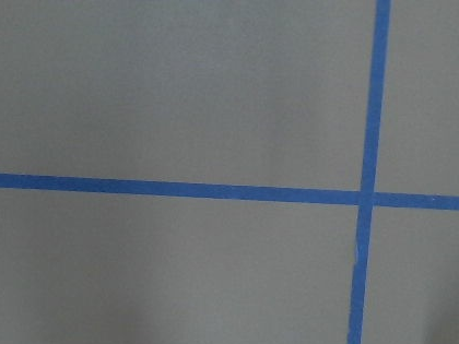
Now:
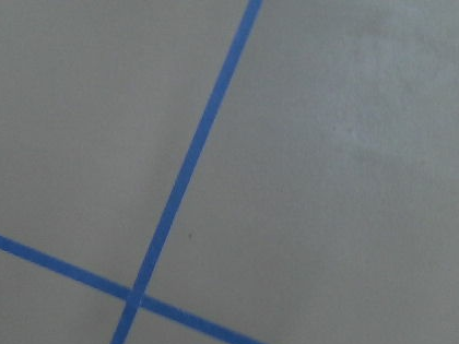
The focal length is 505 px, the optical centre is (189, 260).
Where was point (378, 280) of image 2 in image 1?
[26, 73]
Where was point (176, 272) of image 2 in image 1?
out of view
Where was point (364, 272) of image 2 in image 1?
[11, 70]
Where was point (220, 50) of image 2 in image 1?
out of view
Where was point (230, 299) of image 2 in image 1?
out of view
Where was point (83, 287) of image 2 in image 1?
out of view
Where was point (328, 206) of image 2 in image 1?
out of view
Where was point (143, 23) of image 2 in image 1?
out of view
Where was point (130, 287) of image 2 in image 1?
out of view
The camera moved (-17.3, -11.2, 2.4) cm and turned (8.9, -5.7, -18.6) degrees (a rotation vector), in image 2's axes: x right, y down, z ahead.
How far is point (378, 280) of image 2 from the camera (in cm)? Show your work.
Same point in image 1: (26, 73)
Lens distortion: small
With the camera's turn undone = (26, 73) rotated by (-8.9, 5.7, 18.6) degrees = (136, 129)
Disparity in x = 136 - 378 = -242 px
Pixels from centre = 136 - 189 = -53 px
Depth = (focal length × move right - pixels from centre × move ahead) / disparity = (505 × (-17.3) - (-53) × 2.4) / (-242) = (-8736.5 - (-127.2)) / (-242) = -8609.3 / (-242) = 35.6 cm
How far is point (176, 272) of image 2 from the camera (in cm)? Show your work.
Same point in image 1: out of view, so can't triangulate
Estimated depth ≈ 37.2 cm
